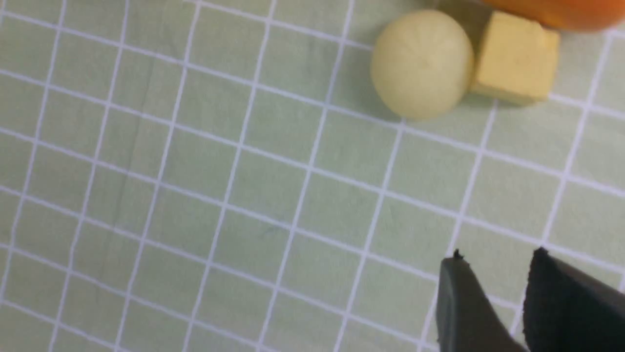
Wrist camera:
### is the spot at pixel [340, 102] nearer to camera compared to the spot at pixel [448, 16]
no

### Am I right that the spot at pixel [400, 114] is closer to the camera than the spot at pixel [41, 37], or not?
yes

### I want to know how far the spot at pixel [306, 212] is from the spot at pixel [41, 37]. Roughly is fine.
Just about 22 centimetres.

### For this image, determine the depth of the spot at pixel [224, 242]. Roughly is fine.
29 centimetres or so.

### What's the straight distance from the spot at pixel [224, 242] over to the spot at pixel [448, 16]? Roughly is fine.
They're about 19 centimetres apart.

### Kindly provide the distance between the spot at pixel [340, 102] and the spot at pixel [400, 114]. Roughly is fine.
My estimate is 4 centimetres.

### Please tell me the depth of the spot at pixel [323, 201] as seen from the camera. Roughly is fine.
That's 28 centimetres.

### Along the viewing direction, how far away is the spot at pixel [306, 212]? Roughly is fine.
About 28 centimetres from the camera.

